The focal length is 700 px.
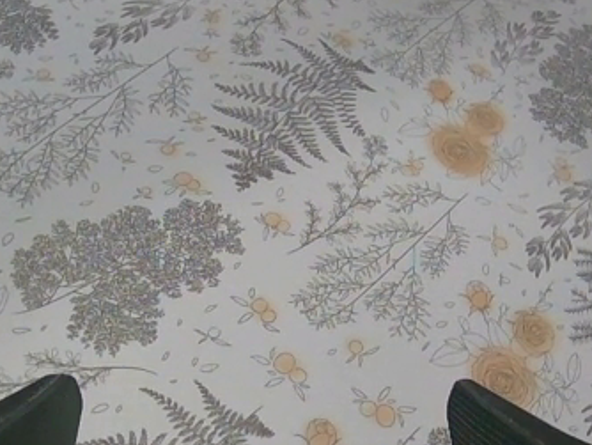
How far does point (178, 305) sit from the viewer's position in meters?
0.375

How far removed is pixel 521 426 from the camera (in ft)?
0.359

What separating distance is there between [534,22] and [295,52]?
8.68 inches

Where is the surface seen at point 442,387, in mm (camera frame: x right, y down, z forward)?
(82, 92, 384)

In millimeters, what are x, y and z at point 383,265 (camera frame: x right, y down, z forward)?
(53, 26, 423)

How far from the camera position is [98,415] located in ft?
1.083

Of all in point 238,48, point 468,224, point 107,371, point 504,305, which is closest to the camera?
point 107,371

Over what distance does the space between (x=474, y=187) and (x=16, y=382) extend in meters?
0.313

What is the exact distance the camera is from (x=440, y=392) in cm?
38.1

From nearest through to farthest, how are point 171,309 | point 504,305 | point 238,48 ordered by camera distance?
point 171,309 → point 504,305 → point 238,48

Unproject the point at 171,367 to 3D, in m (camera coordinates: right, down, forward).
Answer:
(-0.065, 0.075, 0.354)

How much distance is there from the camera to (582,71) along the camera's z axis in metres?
0.579

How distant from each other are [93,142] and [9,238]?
83 mm

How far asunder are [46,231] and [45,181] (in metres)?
0.035

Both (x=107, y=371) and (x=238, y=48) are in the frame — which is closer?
(x=107, y=371)

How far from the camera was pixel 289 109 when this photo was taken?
18.94 inches

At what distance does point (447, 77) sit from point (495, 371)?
9.36 inches

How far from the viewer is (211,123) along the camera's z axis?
457mm

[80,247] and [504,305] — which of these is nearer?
[80,247]

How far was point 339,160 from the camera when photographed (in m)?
0.464

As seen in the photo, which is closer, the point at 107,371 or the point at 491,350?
the point at 107,371

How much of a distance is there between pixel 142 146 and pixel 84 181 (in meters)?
0.045

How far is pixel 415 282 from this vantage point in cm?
42.1
